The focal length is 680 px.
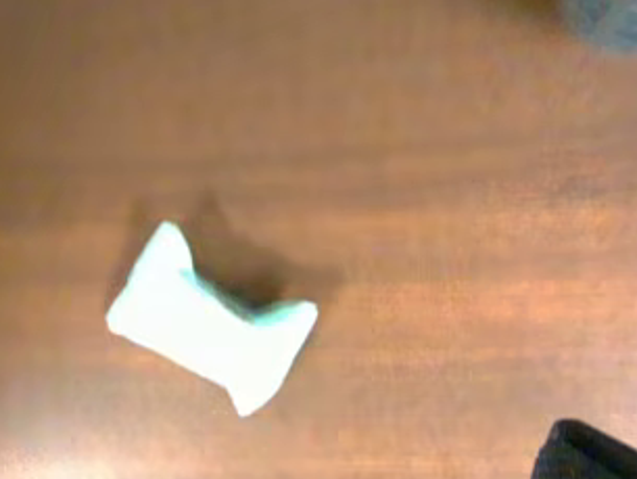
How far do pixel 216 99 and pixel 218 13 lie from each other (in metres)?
0.065

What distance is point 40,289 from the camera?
19.05 inches

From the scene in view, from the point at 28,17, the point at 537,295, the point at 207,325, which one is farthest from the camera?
the point at 28,17

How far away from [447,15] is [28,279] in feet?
1.165

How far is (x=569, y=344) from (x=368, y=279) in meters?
0.129

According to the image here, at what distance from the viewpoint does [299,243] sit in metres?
0.473

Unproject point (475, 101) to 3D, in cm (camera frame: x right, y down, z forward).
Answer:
(10.2, -9.2, 47.2)

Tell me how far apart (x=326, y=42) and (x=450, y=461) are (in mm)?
292

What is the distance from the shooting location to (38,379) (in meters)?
0.479

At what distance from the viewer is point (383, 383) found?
18.19 inches

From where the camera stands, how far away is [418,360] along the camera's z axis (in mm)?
462

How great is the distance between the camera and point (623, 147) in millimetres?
463

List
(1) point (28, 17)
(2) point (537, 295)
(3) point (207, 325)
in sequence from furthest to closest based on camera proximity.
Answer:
1. (1) point (28, 17)
2. (2) point (537, 295)
3. (3) point (207, 325)

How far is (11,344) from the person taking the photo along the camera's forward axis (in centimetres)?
48.2

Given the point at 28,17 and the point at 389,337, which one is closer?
the point at 389,337

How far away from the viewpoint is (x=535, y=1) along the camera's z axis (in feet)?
1.556

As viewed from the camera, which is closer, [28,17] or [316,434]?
[316,434]

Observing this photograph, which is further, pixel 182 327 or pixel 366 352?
pixel 366 352

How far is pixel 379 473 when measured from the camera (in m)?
0.458

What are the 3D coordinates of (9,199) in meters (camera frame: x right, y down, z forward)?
(-0.237, -0.030, 0.491)

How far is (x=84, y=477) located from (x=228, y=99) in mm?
292

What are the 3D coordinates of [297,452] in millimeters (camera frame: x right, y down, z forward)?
(-15, 143, 463)

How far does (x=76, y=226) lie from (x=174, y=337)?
0.404 ft
